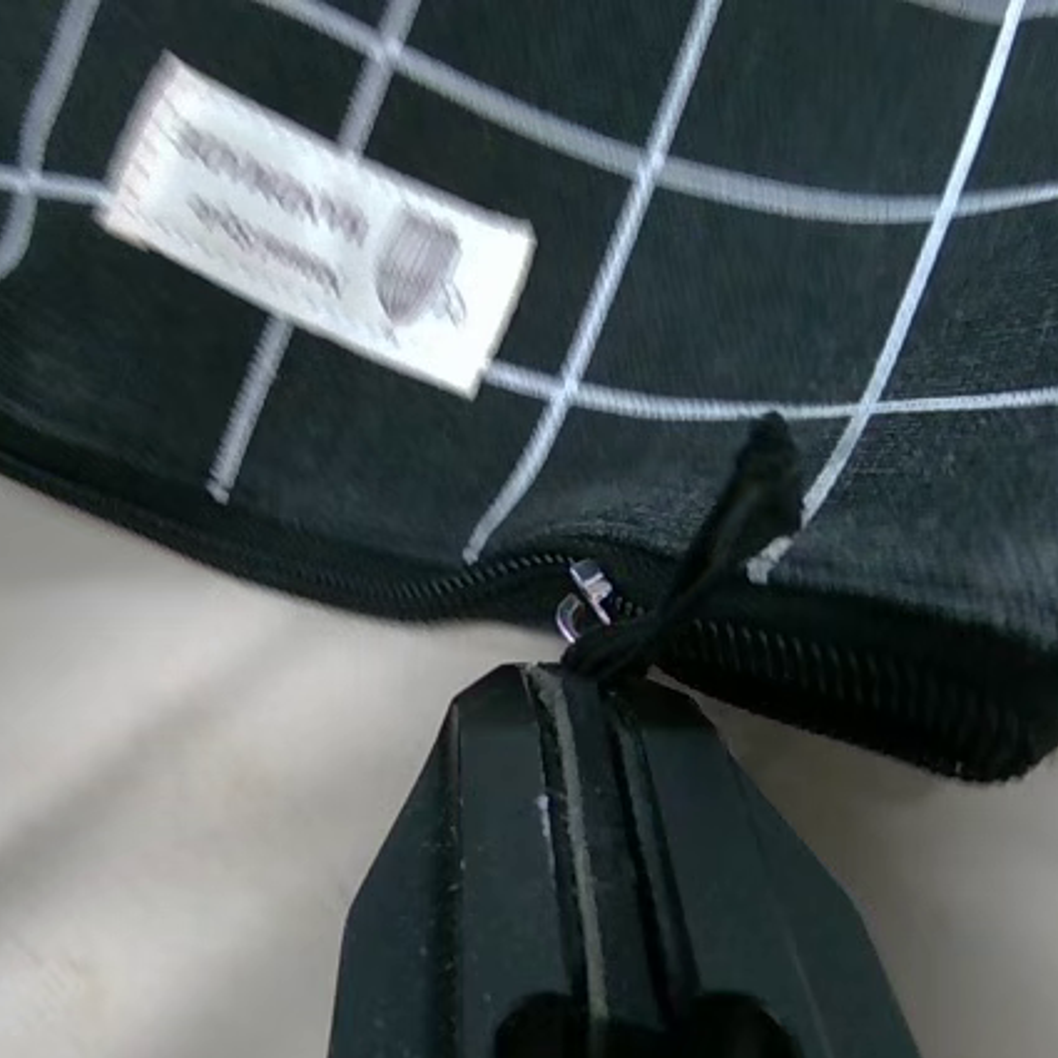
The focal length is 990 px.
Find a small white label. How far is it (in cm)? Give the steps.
Location: (317, 225)
Opposite edges: (124, 139), (504, 319)
Span in the image = √((504 − 124)² + (319 − 139)²) = 420 px
Actual span ≈ 5.2 cm
Distance from the camera = focal length × actual span / span in the image = 990 × 5.2 / 420 = 12.3 cm
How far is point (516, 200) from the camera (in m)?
0.122
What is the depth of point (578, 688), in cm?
7.9
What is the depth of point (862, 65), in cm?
12.7
